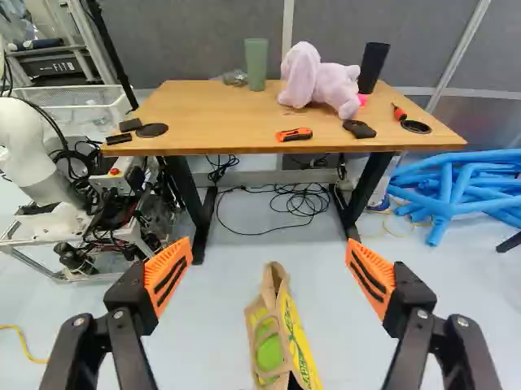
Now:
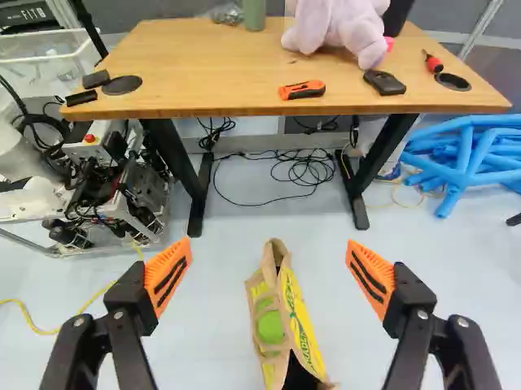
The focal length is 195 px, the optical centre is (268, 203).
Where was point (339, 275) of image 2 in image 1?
[338, 303]
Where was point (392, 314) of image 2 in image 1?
on the gripper
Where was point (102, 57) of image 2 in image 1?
[133, 107]
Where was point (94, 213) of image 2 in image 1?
[110, 236]
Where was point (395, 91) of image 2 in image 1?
[368, 135]
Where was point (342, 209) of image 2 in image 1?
[337, 237]
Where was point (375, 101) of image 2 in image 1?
[352, 142]
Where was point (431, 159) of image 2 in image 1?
[417, 192]
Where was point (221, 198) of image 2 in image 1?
[223, 228]
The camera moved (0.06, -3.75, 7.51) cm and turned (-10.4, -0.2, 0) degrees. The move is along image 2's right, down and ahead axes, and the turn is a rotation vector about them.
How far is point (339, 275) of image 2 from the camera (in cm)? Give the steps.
Match in image 1: (338, 303)
Lens distortion: small
Without the rotation = (338, 303) rotated by (10.4, 0.2, 0) degrees = (334, 262)
Disparity in y = 262 − 275 = -13 px
Pixels from centre = 262 − 203 = 59 px
Depth = (focal length × move down − pixels from centre × move ahead) ÷ disparity = (195 × (-3.75) − 59 × 7.51) ÷ (-13) = (-731.25 − 443.09) ÷ (-13) = -1174.34 ÷ (-13) = 90.3 cm
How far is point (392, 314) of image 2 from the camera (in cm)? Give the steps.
Match in image 1: it moves with the camera, so can't triangulate
Depth ≈ 11.4 cm
